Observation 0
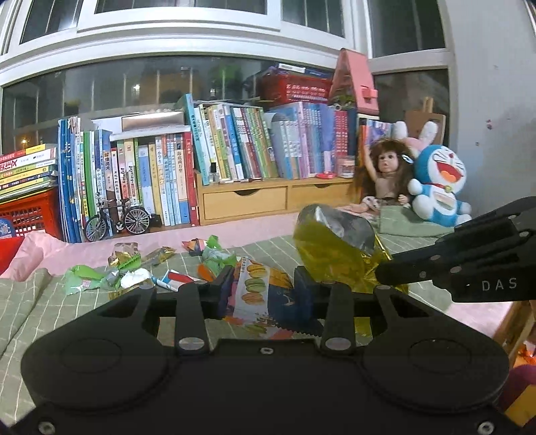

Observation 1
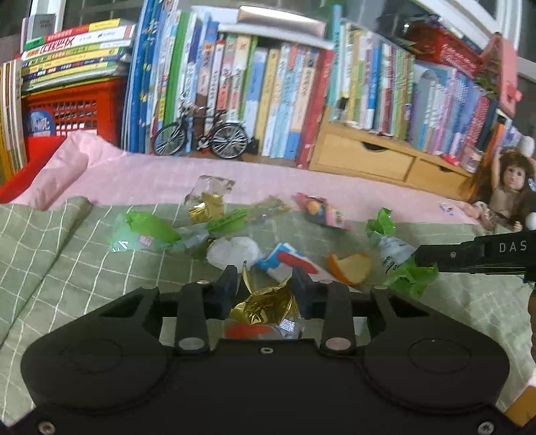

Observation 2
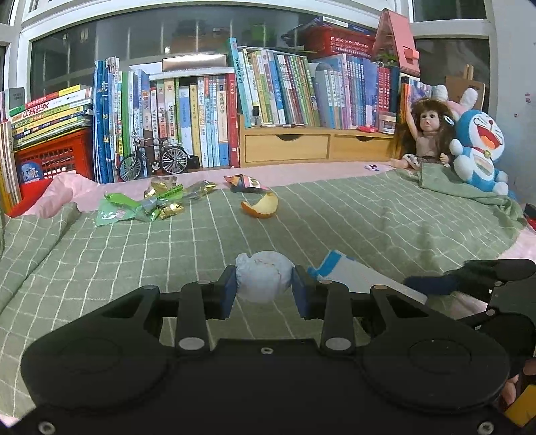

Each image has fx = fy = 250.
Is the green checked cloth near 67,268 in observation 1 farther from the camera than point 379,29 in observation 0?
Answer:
No.
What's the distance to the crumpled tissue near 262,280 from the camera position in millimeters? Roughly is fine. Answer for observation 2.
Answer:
131 mm.
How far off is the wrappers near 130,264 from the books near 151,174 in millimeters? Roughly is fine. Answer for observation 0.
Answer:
301 mm.
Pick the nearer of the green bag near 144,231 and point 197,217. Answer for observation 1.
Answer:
The green bag near 144,231.
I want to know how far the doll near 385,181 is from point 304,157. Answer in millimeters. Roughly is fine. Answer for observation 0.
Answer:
251 mm.
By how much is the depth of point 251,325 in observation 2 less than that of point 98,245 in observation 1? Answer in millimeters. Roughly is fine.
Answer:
31 mm.
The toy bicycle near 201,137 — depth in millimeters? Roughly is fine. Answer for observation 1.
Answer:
428 mm.
